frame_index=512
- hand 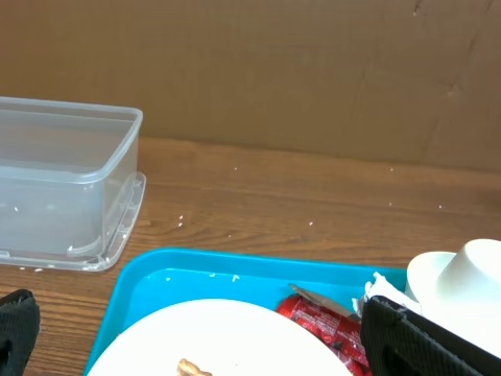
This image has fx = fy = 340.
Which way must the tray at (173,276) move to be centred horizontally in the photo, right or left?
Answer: right
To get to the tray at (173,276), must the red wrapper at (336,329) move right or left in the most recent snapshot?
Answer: left
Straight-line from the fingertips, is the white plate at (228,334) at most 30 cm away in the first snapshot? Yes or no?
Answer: yes
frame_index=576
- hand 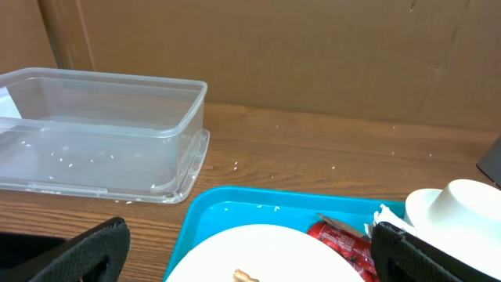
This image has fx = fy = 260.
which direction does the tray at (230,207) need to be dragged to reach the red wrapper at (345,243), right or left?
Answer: right
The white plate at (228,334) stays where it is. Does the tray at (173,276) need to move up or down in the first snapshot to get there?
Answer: down
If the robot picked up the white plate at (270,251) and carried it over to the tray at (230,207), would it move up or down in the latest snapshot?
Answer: up
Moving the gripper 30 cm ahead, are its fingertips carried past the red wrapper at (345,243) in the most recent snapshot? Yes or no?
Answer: yes
